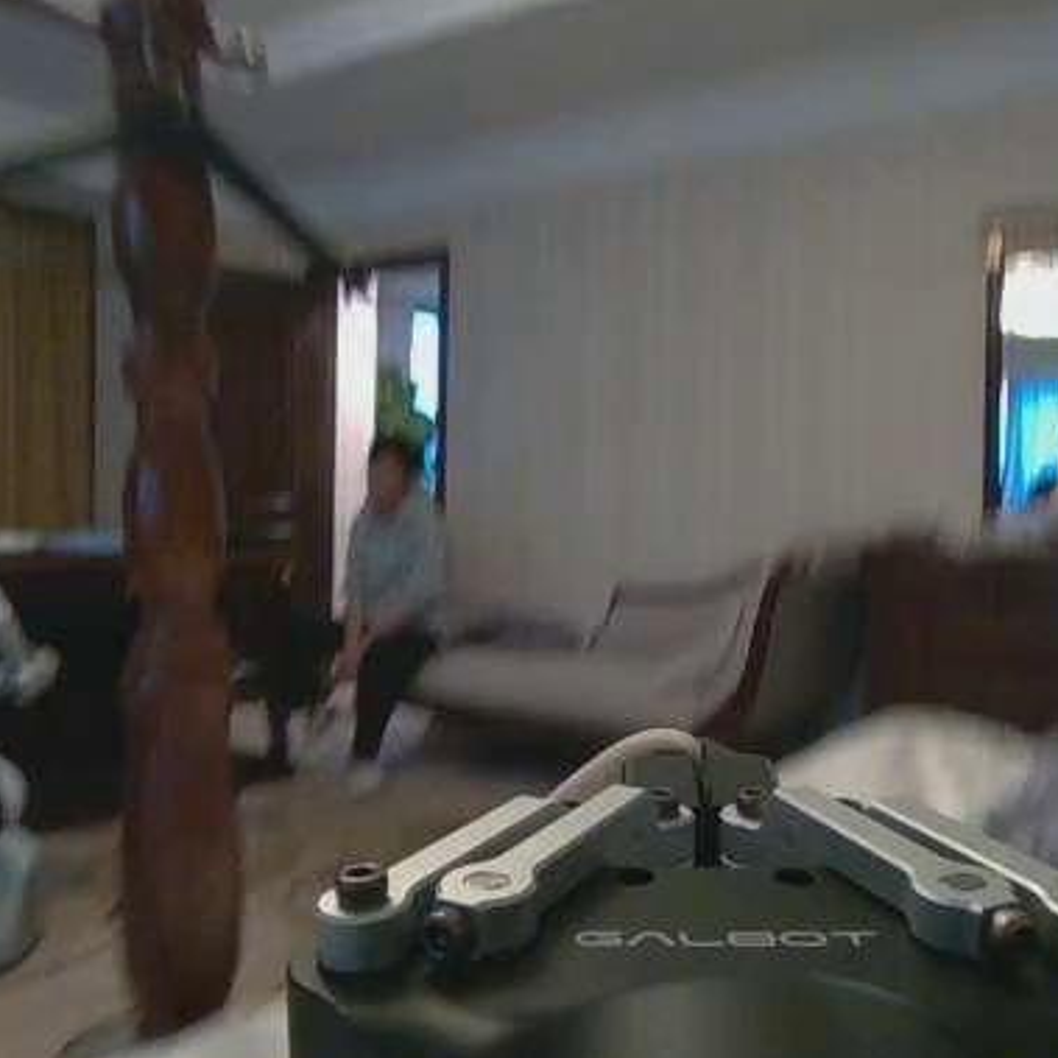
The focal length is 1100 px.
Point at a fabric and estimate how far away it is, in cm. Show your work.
Position in the image: (397, 576)
Endpoints: (392, 620), (402, 503)
Size in the image = √((402 - 392)² + (620 - 503)²) = 117 px
Physical size ≈ 42.6 cm
Depth = focal length × physical size / size in the image = 1100 × 42.6 / 117 = 400.5 cm
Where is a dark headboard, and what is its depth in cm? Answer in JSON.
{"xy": [1028, 640], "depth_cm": 297.8}
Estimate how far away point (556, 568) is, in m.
4.513
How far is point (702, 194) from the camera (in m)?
4.117
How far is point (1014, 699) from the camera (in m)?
2.998
